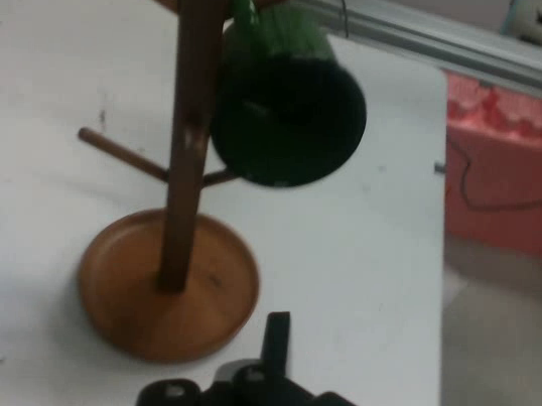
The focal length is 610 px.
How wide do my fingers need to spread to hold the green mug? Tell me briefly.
3 inches, roughly.
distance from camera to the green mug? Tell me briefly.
I'd say 16 inches.
